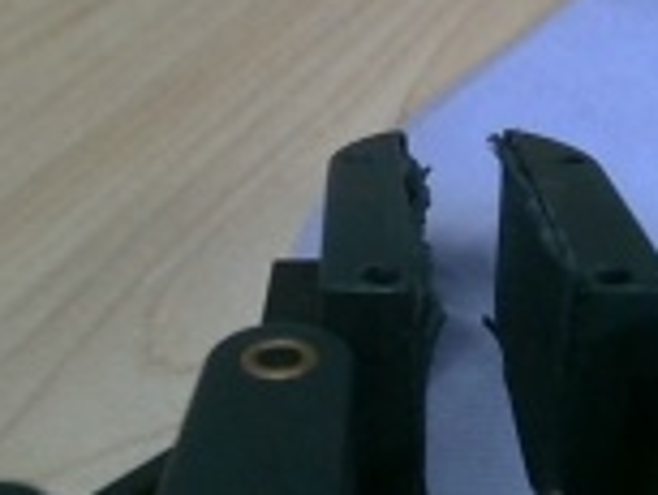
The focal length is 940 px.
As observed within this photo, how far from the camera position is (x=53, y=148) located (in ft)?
0.49

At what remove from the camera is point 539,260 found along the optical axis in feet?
0.27

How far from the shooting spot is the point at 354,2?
161 mm

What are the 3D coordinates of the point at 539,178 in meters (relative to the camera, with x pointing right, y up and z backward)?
(0.020, 0.007, -0.088)

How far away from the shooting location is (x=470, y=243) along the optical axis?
0.13 metres

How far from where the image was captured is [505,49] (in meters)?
0.16

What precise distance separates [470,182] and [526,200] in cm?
5.5

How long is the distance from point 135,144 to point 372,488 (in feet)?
0.28

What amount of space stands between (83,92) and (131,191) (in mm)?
20

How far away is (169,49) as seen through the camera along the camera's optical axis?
0.514ft

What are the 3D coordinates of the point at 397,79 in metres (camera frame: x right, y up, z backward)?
(0.012, 0.028, -0.156)

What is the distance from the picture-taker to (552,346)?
0.08 meters

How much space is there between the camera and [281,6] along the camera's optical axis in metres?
0.16

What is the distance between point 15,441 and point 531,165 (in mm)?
83

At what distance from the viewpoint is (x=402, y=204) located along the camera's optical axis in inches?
3.37

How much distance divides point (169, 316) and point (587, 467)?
7.8 centimetres

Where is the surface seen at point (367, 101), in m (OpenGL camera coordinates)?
(0.007, 0.024, -0.154)
